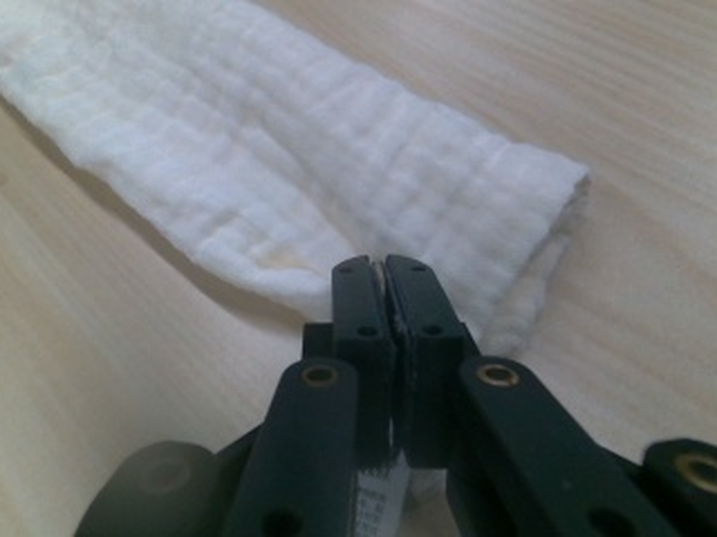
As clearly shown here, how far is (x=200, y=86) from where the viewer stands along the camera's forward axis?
0.151 metres

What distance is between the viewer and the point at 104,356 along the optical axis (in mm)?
117

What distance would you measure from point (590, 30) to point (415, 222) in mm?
104

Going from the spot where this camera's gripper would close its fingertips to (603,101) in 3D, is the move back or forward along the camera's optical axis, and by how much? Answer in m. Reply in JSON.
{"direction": "forward", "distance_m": 0.033}

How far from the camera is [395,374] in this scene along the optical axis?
8.0 cm

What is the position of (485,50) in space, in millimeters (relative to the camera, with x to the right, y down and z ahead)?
(41, -70, 159)

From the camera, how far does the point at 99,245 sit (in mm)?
132

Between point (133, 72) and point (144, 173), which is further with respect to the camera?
point (133, 72)

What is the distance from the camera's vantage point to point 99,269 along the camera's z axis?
0.129 m

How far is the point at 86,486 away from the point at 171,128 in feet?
0.327

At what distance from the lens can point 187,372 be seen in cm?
11.4

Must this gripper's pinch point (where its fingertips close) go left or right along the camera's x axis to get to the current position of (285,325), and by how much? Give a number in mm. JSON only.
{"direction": "left", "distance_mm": 20}

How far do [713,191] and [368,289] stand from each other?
0.102m

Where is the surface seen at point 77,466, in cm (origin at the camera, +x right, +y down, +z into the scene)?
(-6.3, 4.5, 10.6)

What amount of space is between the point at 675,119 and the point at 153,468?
0.156m

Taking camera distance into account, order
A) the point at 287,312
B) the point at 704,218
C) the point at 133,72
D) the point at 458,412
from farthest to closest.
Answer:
the point at 133,72 → the point at 704,218 → the point at 287,312 → the point at 458,412

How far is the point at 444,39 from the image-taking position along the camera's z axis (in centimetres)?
16.2

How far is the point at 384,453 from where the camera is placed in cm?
7.8

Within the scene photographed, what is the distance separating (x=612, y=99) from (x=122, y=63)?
0.520 feet

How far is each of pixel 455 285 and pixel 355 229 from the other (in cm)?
2.7

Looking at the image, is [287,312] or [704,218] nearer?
[287,312]

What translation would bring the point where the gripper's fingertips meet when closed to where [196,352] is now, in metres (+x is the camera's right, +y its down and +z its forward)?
(-0.043, 0.014, 0.004)

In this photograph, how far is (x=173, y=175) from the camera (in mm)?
128

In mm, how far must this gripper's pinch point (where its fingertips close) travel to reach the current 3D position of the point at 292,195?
33

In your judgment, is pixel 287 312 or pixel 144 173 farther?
pixel 144 173

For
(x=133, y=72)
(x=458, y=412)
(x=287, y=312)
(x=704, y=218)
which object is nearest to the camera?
(x=458, y=412)

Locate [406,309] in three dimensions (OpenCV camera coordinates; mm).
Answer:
(8, 7, 81)
